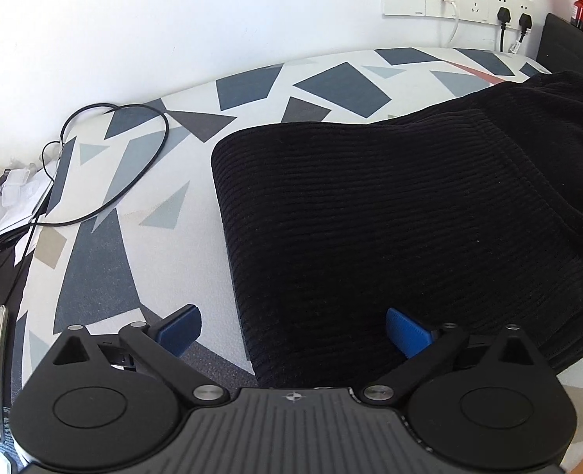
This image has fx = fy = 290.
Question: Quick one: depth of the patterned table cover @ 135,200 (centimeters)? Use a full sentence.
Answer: Relative to the camera, the patterned table cover @ 135,200 sits at a depth of 26.8 centimeters.

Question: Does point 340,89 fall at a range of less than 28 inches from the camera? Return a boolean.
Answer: True

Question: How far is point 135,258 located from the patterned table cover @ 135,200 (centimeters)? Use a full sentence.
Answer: The 3D distance between point 135,258 and the patterned table cover @ 135,200 comes to 7.6 centimeters.

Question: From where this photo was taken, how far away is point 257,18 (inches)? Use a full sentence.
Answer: The camera sees point 257,18 at a depth of 13.6 inches.

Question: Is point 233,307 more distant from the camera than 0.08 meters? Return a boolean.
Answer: True

